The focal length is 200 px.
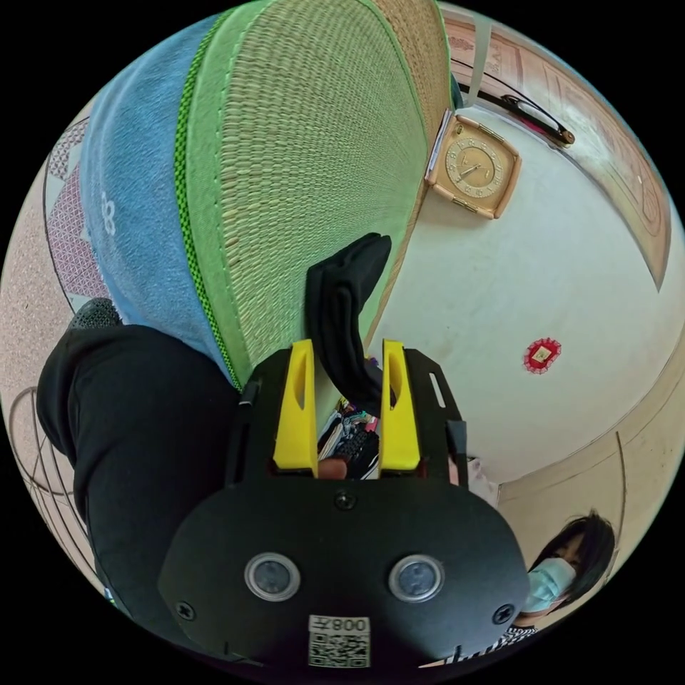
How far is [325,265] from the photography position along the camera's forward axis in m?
0.199

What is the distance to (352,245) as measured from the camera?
26.6 centimetres

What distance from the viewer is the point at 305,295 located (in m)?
0.199

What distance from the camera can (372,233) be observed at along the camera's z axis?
12.86 inches

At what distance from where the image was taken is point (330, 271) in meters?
0.187
